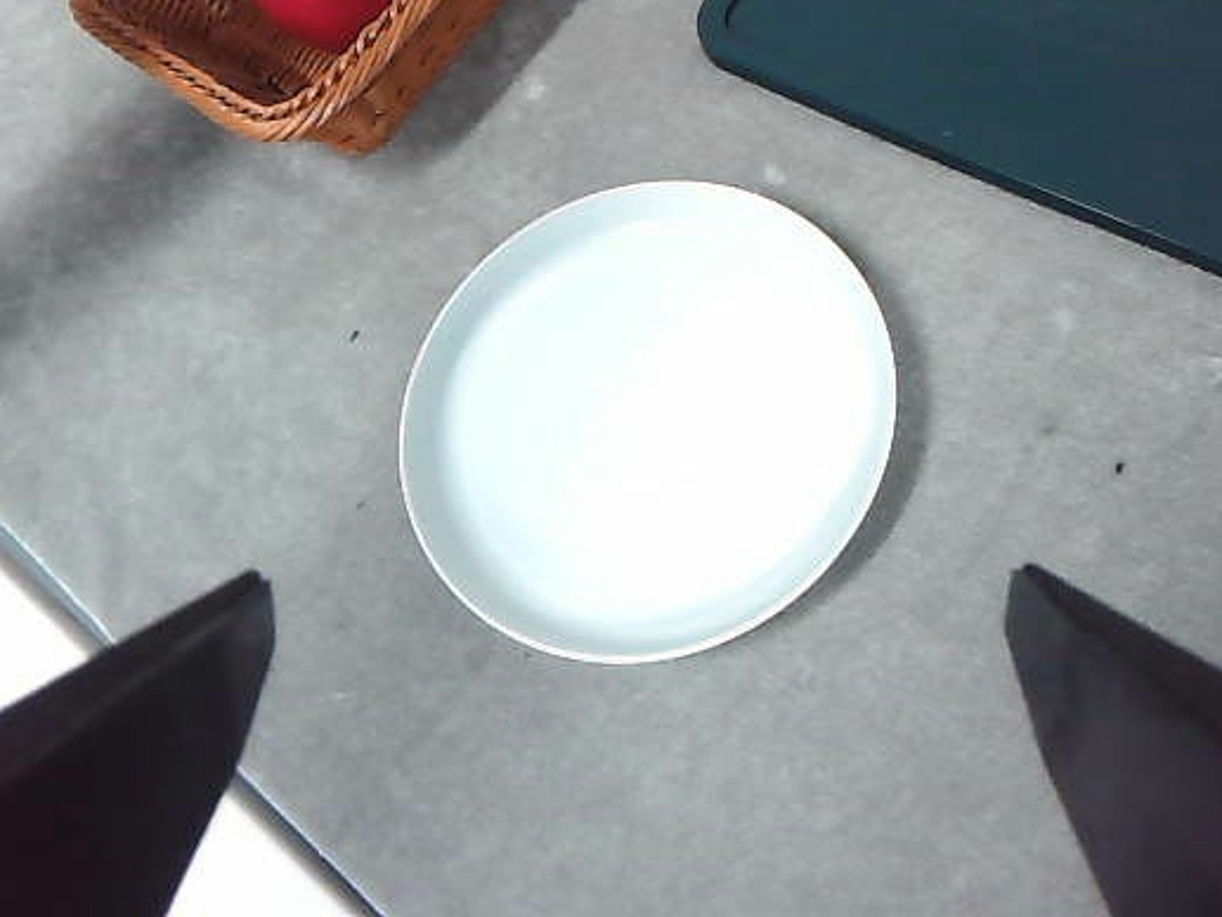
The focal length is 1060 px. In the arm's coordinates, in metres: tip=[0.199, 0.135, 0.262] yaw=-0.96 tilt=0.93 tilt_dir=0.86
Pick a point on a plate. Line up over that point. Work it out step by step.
Plate: at (646, 417)
Where the gripper would land: (885, 827)
Error right in the picture ~ -0.071 m
Error up in the picture ~ 0.139 m
Picture right, in the arm's axes = (cos(yaw), sin(yaw)) = (cos(-0.96), sin(-0.96)) = (0.574, -0.819)
Picture up, in the arm's axes = (-sin(yaw), cos(yaw)) = (0.819, 0.574)
Move = error right * picture right + error up * picture up = -0.071 * (0.574, -0.819) + 0.139 * (0.819, 0.574) = (0.073, 0.138) m
Goal = tip + move = (0.199, 0.135) + (0.073, 0.138) = (0.272, 0.273) m
Length of the move = sqrt(0.073**2 + 0.138**2) = 0.156 m
Lined up before the move (within 0.02 m)? 0.156 >= 0.02, so no
